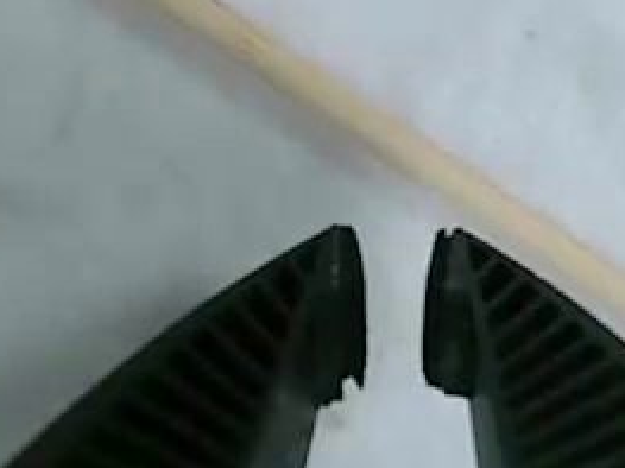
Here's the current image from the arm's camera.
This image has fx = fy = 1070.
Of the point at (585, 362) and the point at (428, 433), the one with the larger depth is the point at (428, 433).
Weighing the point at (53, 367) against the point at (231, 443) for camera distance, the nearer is the point at (231, 443).
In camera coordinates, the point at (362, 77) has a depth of 156 mm.
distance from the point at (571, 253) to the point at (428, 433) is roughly 34 mm
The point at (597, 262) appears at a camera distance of 162 mm.
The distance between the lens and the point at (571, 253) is 161 mm.
